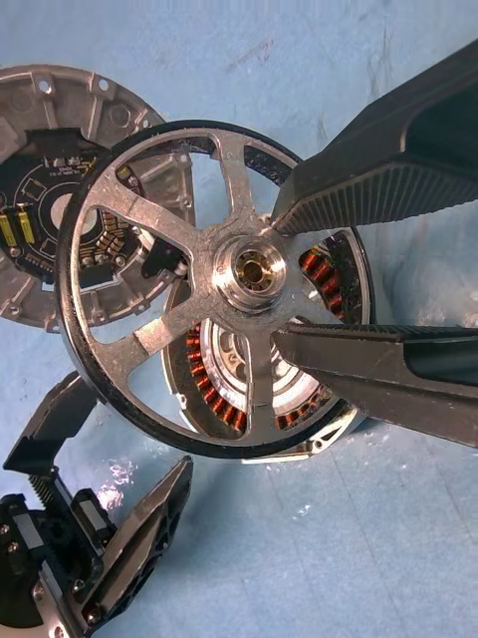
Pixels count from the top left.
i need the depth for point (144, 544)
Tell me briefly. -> Close to 16.6 cm.
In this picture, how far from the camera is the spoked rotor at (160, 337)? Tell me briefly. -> 9.0 cm.
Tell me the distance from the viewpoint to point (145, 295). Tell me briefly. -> Somewhere near 15.4 cm.
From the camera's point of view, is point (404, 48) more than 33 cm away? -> nope
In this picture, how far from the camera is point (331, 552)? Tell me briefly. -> It's roughly 16.2 cm from the lens.
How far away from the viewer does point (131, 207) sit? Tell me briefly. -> Approximately 9.0 cm.
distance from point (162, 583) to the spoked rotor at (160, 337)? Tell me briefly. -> Around 18.7 cm.
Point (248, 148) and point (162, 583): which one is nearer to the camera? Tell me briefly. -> It looks like point (248, 148) is nearer.
